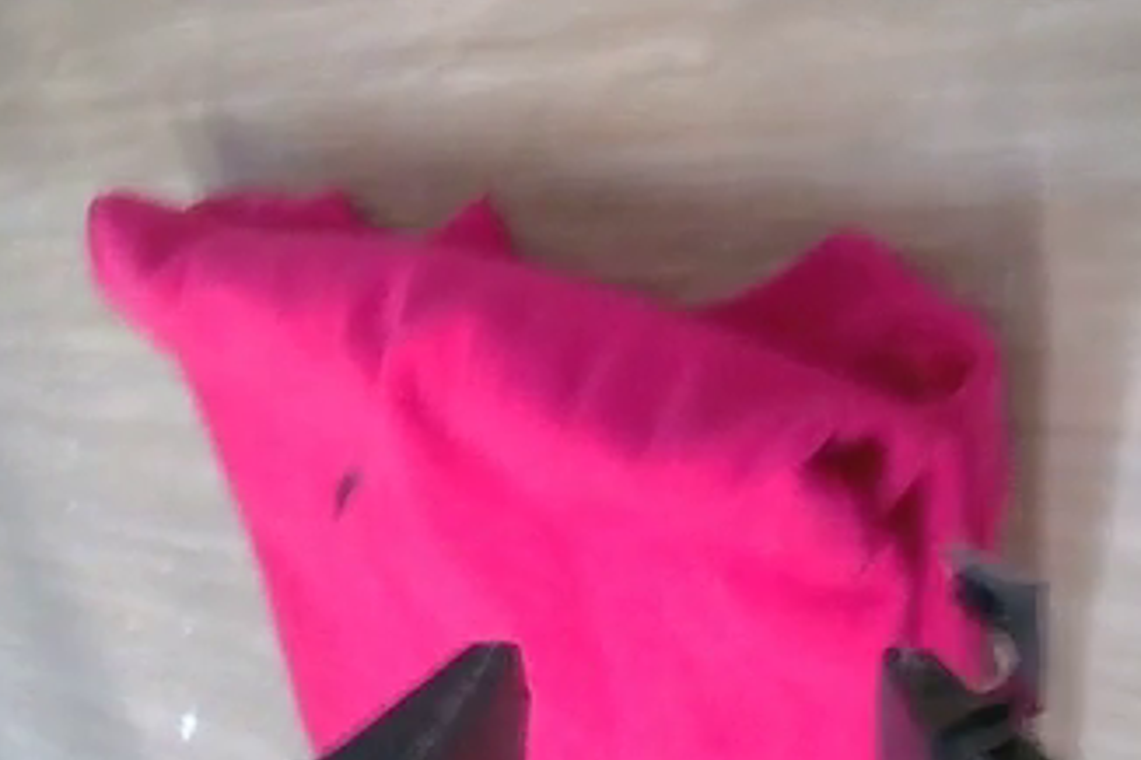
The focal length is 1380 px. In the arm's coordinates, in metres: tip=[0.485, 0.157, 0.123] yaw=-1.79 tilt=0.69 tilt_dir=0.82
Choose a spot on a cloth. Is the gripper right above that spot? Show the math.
Cloth: at (477, 446)
Where the gripper would land: (1079, 347)
Offset right in the picture ≈ -0.098 m
Offset up in the picture ≈ -0.033 m
Picture right, in the arm's axes = (cos(yaw), sin(yaw)) = (cos(-1.79), sin(-1.79)) = (-0.217, -0.976)
Picture up, in the arm's axes = (-sin(yaw), cos(yaw)) = (0.976, -0.217)
Move = offset right × picture right + offset up × picture up = -0.098 × (-0.217, -0.976) + (-0.033) × (0.976, -0.217) = (-0.011, 0.103) m
Goal = tip + move = (0.485, 0.157) + (-0.011, 0.103) = (0.474, 0.260) m
Distance to move = √((-0.011)² + 0.103²) = 0.104 m
Lined up (within 0.02 m)? 0.104 ≥ 0.02, so no
